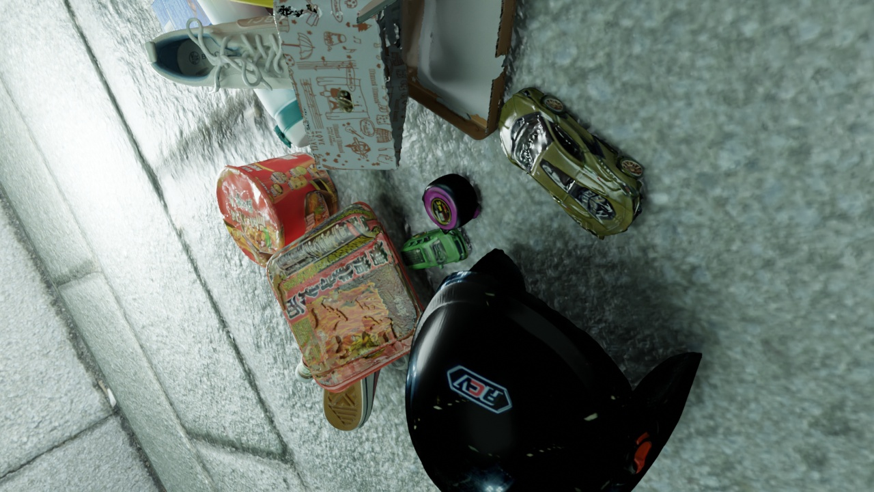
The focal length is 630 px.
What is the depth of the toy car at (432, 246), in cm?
71.4
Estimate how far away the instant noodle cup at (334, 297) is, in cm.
75.5
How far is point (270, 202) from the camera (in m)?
0.771
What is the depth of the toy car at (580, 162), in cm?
54.5
